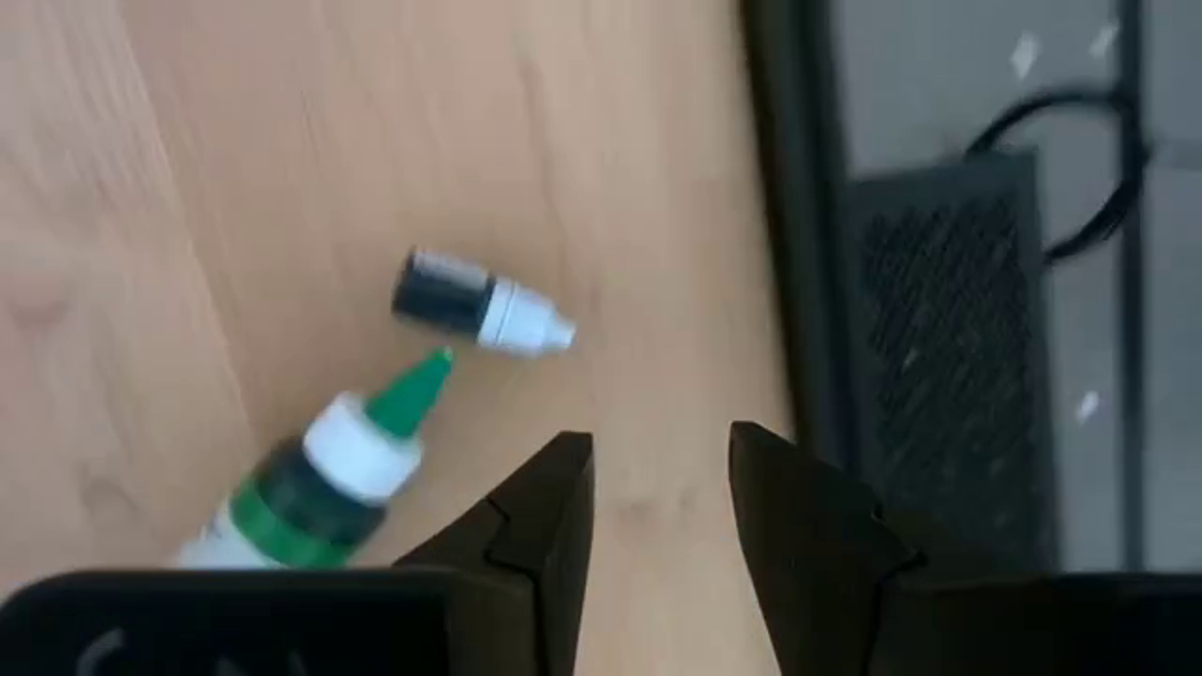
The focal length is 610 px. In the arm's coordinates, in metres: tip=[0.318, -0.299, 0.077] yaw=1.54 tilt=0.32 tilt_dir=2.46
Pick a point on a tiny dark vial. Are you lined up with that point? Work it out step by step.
Tiny dark vial: pixel (476, 299)
Where the gripper would land: (594, 382)
Error right in the image ~ -0.034 m
Error up in the image ~ 0.025 m
Image right, in the arm's axes = (cos(yaw), sin(yaw)) = (cos(1.54), sin(1.54)) = (0.031, 1.000)
Image up, in the arm's axes = (-sin(yaw), cos(yaw)) = (-1.000, 0.031)
Move = error right * image right + error up * image up = -0.034 * (0.031, 1.000) + 0.025 * (-1.000, 0.031) = (-0.026, -0.033) m
Goal = tip + move = (0.318, -0.299) + (-0.026, -0.033) = (0.292, -0.332) m
Length of the move = sqrt((-0.026)**2 + (-0.033)**2) = 0.042 m
Lined up (within 0.02 m)? 0.042 >= 0.02, so no
